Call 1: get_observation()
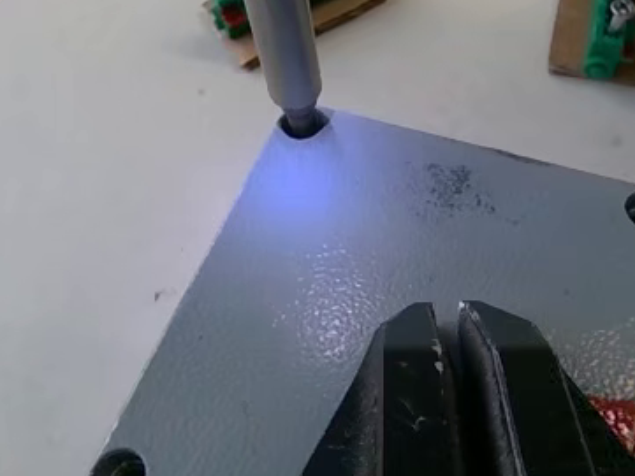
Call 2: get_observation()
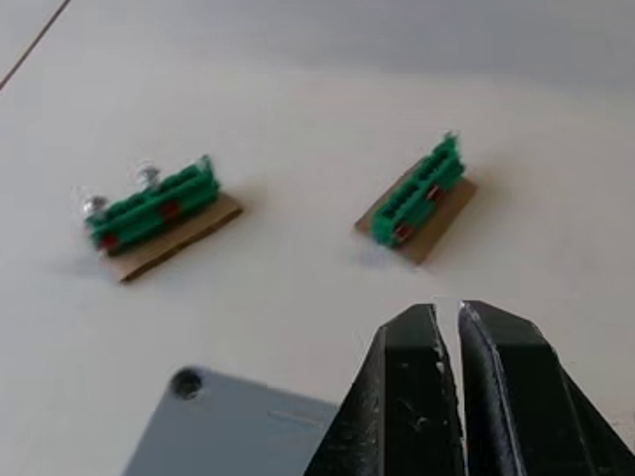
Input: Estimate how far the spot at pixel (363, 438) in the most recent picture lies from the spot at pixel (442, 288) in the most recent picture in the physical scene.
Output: 16.8 centimeters.
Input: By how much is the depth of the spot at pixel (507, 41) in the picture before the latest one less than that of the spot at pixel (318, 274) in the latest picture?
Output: 3.4 centimeters.
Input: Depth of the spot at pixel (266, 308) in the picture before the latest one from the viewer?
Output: 11.0 centimeters.
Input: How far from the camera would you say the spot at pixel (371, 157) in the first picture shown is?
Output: 12.2 centimeters.
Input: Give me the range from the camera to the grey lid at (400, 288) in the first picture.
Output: 10.8 centimeters.
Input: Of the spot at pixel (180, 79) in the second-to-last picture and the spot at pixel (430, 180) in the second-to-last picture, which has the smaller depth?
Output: The spot at pixel (430, 180) in the second-to-last picture.
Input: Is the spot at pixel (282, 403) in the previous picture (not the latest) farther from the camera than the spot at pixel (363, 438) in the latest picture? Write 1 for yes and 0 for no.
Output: 1
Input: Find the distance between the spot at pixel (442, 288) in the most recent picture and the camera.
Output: 23.3 centimeters.
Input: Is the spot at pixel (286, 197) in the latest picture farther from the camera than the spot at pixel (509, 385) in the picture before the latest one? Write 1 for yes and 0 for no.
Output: 1
